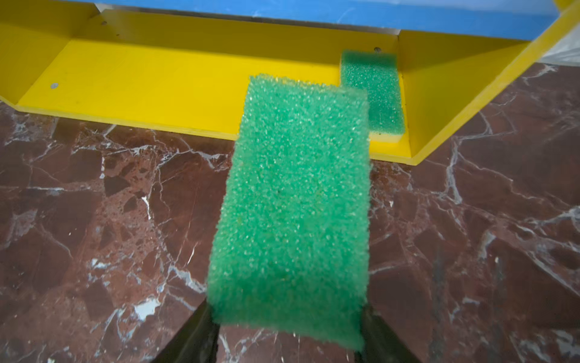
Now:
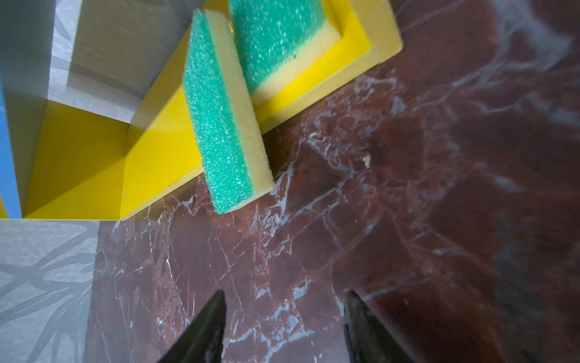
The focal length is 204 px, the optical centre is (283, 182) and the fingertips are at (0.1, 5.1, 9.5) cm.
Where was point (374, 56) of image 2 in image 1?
[408, 161]
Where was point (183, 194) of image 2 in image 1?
[202, 145]
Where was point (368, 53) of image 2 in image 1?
[407, 158]
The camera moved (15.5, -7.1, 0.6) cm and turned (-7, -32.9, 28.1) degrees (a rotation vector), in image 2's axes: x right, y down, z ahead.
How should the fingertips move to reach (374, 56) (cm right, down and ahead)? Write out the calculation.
In image 1: (408, 161)
Lens distortion: small
With the camera's turn undone = (408, 161) rotated by (7, 32.9, -28.1) degrees = (644, -56)
Parallax in x = 644 - 374 = 270 px
Pixels from centre = 644 - 283 = 361 px
Depth = (focal length * move right - pixels from centre * move ahead) / parallax = (204 * 15.5 - 361 * 0.6) / 270 = (3162 - 216.6) / 270 = 2945.4 / 270 = 10.9 cm
Right of the camera ≈ 4.9 cm
Down from the camera ≈ -6.3 cm
Offset = (right, down, depth) - fingertips = (4.9, -6.3, 10.9) - (0.1, 5.1, 9.5) = (4.8, -11.4, 1.4) cm
Between the fingers? no
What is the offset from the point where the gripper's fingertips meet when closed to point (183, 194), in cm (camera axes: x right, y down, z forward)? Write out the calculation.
In image 1: (202, 145)
Lens distortion: small
With the camera's turn undone = (202, 145) rotated by (7, 32.9, -28.1) degrees = (305, 136)
Parallax in x = 305 - 183 = 122 px
Pixels from centre = 305 - 283 = 22 px
Depth = (focal length * move right - pixels from centre * move ahead) / parallax = (204 * 15.5 - 22 * 0.6) / 122 = (3162 - 13.2) / 122 = 3148.8 / 122 = 25.8 cm
Right of the camera = (x - centre x) * depth / focal length = (183 - 283) * 25.8 / 204 = -12.6 cm
Down from the camera = (y - centre y) * depth / focal length = (194 - 182) * 25.8 / 204 = 1.5 cm
Offset = (right, down, depth) - fingertips = (-12.6, 1.5, 25.8) - (0.1, 5.1, 9.5) = (-12.7, -3.6, 16.3) cm
Between the fingers? no
